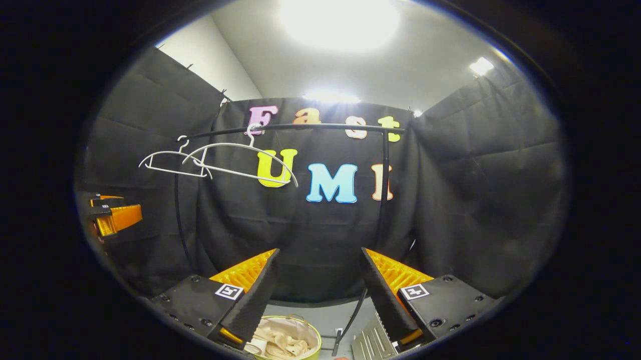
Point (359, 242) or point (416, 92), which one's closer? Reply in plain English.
Going with point (359, 242).
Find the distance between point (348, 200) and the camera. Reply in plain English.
About 41.1in.
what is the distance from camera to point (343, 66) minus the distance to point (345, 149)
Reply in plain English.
By about 29.9in.
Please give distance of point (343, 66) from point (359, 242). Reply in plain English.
107.3in
